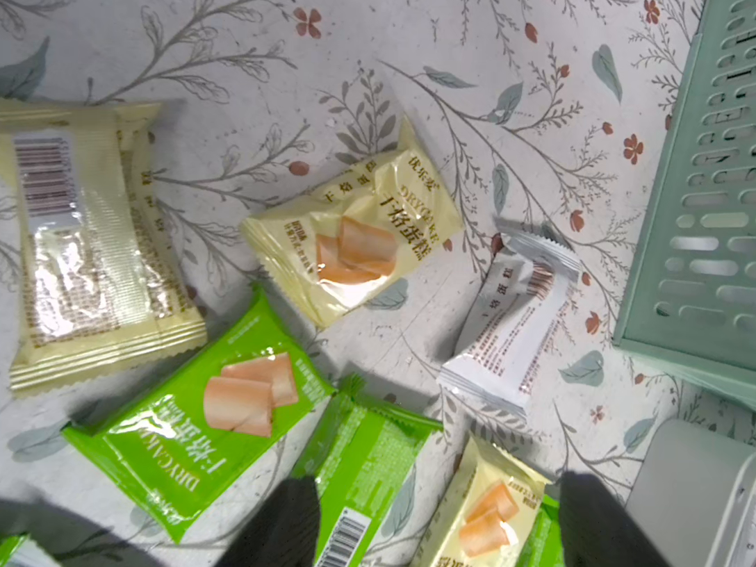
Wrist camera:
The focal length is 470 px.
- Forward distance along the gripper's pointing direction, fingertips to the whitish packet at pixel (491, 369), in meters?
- I'd say 0.103 meters.
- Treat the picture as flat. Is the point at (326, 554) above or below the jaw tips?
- In the picture, the point at (326, 554) is below the jaw tips.
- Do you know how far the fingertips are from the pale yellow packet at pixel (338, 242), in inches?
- Something like 4.1 inches.
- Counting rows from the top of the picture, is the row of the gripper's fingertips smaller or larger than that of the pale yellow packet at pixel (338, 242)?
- The row number is larger for the gripper's fingertips.
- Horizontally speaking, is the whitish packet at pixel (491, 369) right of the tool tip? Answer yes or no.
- yes
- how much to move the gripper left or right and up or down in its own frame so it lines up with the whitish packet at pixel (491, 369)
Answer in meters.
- Move the gripper 0.027 meters right and 0.061 meters down.
